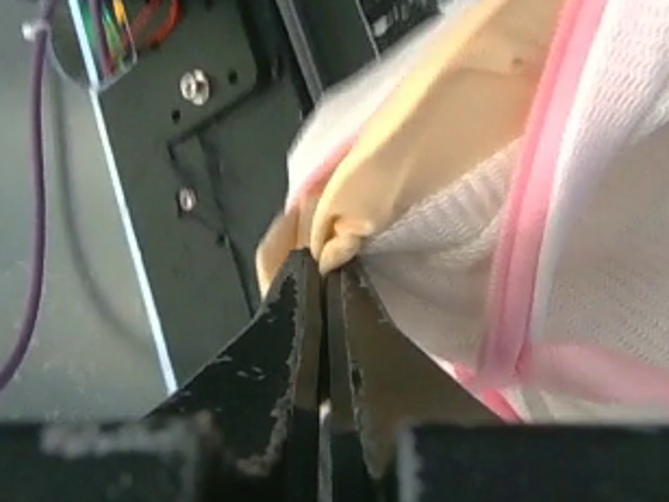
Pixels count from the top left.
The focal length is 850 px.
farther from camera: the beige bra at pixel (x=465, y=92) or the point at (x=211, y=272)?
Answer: point at (x=211, y=272)
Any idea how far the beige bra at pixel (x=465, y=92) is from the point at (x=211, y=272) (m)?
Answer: 0.277
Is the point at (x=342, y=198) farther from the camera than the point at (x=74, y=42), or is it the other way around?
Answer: point at (x=74, y=42)
